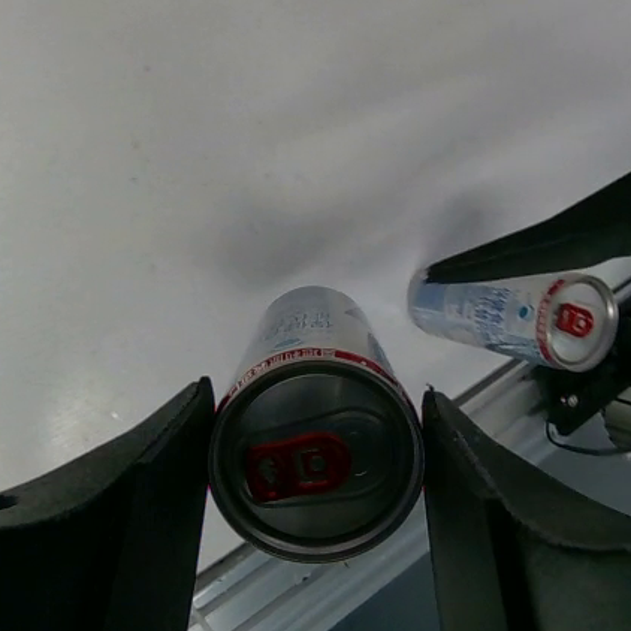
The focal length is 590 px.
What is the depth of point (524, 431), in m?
0.484
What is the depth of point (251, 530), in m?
0.130
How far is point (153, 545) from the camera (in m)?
0.095
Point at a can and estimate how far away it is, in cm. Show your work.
Position in the image: (316, 455)
Edges: (232, 387), (421, 479)
Size in pixels = sqrt((421 - 232)^2 + (479 - 387)^2) = 210 px
Physical size ≈ 4.7 cm
Distance = focal length * physical size / size in pixels = 590 * 4.7 / 210 = 13.2 cm
